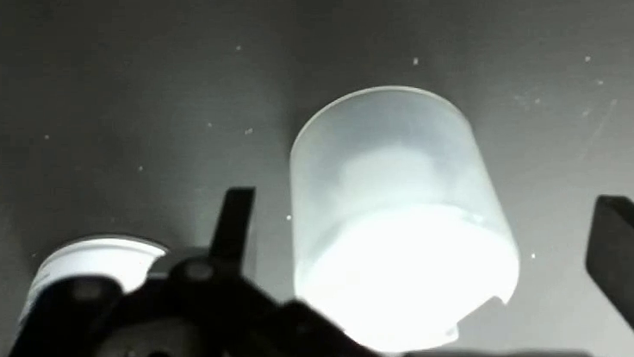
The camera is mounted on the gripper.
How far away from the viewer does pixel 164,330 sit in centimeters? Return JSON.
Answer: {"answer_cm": 11.2}
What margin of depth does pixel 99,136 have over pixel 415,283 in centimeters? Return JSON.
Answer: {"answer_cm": 2.7}
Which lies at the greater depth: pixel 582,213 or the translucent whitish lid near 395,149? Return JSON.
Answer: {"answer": "pixel 582,213"}
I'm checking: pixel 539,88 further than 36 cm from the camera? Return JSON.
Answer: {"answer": false}
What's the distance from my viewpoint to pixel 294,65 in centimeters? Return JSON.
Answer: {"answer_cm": 18.0}
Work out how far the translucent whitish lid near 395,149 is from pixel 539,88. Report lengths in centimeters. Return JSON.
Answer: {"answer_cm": 5.4}
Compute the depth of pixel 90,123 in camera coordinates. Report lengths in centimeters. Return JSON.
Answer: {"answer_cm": 18.9}
